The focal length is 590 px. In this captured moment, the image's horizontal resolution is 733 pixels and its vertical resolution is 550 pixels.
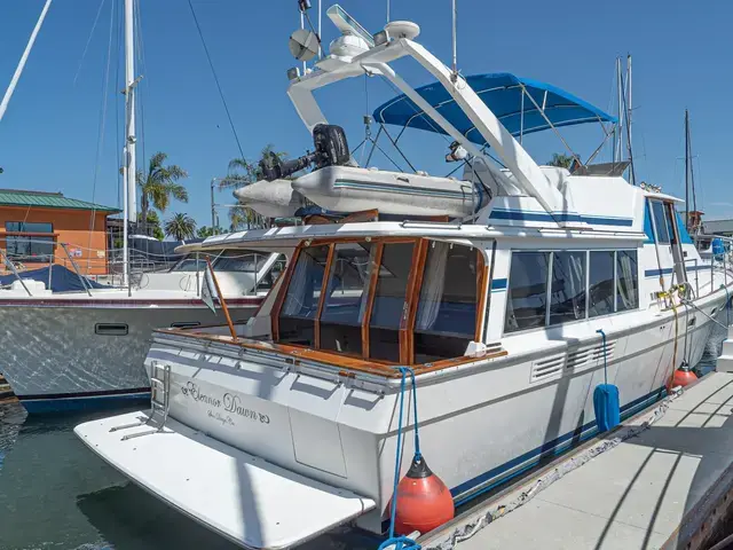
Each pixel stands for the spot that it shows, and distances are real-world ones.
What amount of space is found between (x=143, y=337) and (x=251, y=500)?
6194mm

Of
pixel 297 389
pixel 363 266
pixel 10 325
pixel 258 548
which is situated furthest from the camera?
pixel 10 325

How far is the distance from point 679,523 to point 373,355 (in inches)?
108

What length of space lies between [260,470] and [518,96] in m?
5.30

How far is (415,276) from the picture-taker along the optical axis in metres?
5.04

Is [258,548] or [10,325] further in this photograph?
[10,325]

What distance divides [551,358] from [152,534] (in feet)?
12.6

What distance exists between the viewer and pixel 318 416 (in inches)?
167

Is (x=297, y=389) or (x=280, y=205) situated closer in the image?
(x=297, y=389)

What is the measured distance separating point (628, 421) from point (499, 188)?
103 inches

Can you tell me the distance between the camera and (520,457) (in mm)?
5285

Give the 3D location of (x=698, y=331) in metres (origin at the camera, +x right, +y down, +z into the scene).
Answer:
(5.06, 0.86, 9.05)

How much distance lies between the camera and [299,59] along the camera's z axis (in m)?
5.95

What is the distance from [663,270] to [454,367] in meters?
4.80

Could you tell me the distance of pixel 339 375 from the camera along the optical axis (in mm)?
4312

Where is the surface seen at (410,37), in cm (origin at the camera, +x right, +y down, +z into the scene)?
(38, -206, 514)

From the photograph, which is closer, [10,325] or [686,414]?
[686,414]

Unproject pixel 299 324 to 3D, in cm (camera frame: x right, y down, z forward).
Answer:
(-71, 53, 626)

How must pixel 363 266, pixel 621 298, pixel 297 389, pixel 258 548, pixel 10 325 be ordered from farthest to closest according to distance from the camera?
pixel 10 325 > pixel 621 298 > pixel 363 266 > pixel 297 389 > pixel 258 548

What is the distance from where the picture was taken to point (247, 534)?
360 centimetres

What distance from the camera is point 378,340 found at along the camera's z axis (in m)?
5.46

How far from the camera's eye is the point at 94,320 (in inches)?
366

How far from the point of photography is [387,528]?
419 centimetres
